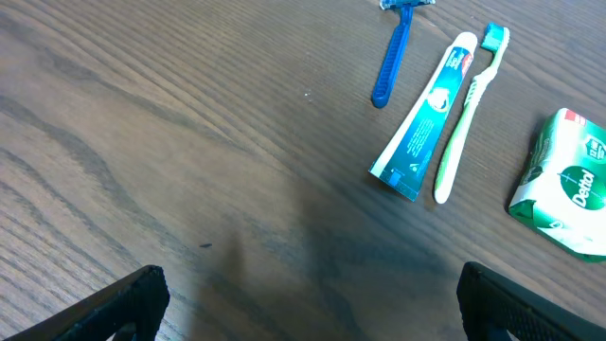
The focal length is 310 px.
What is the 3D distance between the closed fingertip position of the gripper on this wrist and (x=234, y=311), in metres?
0.077

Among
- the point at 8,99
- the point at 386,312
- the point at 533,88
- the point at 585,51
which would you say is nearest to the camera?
the point at 386,312

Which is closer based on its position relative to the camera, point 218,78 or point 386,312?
point 386,312

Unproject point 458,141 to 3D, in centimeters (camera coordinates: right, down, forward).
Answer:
(10.4, -2.0, 20.8)

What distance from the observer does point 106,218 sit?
16.4 cm

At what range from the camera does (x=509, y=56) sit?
25.9 centimetres

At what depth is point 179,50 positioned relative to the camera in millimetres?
216

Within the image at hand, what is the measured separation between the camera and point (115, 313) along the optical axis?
7.1 centimetres

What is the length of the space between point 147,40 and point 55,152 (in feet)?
0.319

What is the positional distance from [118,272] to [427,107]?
0.203 meters

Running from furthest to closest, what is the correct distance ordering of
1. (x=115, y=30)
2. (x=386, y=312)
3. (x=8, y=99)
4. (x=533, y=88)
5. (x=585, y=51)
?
1. (x=585, y=51)
2. (x=533, y=88)
3. (x=115, y=30)
4. (x=8, y=99)
5. (x=386, y=312)

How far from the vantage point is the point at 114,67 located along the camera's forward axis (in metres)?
0.204

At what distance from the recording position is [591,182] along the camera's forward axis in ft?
0.585

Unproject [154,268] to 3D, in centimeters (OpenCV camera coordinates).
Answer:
(-4.4, 2.8, 8.9)

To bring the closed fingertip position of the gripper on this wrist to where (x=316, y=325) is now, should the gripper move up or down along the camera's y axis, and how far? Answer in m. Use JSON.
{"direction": "down", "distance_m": 0.045}

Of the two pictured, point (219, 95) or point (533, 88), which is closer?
point (219, 95)

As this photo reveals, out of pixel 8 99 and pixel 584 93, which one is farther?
pixel 584 93

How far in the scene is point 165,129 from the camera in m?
0.190

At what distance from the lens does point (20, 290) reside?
5.72 inches

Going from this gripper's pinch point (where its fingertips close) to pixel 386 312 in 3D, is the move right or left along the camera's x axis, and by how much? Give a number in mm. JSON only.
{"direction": "right", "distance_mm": 44}

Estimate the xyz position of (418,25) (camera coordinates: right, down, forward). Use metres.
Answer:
(0.096, -0.124, 0.260)

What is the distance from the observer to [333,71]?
22.6 cm

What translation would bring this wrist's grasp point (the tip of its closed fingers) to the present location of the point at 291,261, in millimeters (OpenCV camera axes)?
(-7, 15, 71)

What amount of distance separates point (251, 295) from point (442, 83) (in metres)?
0.180

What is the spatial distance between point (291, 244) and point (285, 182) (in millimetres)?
37

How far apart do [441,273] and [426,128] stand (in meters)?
0.089
